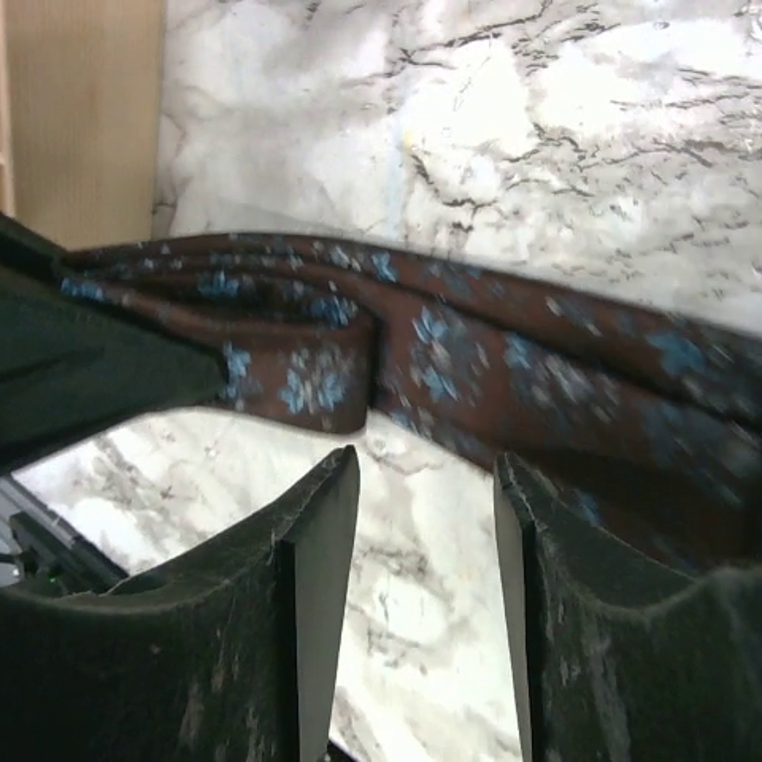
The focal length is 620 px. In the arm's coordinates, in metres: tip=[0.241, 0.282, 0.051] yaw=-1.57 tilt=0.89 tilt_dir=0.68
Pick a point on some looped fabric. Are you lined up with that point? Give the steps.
Looped fabric: pixel (713, 445)
Going straight down, the gripper lands at: (490, 438)
Offset right in the picture ~ 0.058 m
Offset up in the picture ~ 0.009 m
Picture right, in the arm's axes = (cos(yaw), sin(yaw)) = (cos(-1.57), sin(-1.57)) = (0.001, -1.000)
Picture up, in the arm's axes = (-sin(yaw), cos(yaw)) = (1.000, 0.001)
Move = offset right * picture right + offset up * picture up = 0.058 * (0.001, -1.000) + 0.009 * (1.000, 0.001) = (0.009, -0.058) m
Goal = tip + move = (0.241, 0.282) + (0.009, -0.058) = (0.250, 0.224) m
Length of the move = sqrt(0.009**2 + (-0.058)**2) = 0.059 m
Lined up (within 0.02 m)? 0.059 >= 0.02, so no
